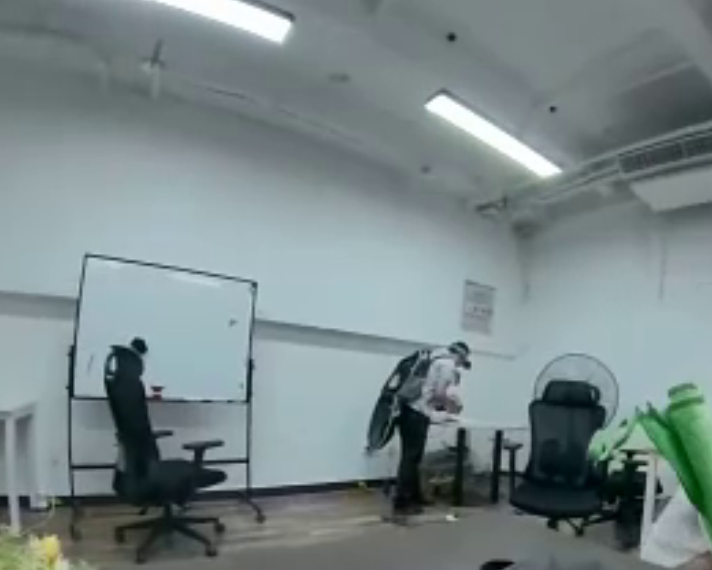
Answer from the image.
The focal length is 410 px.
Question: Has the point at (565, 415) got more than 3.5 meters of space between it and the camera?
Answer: No.

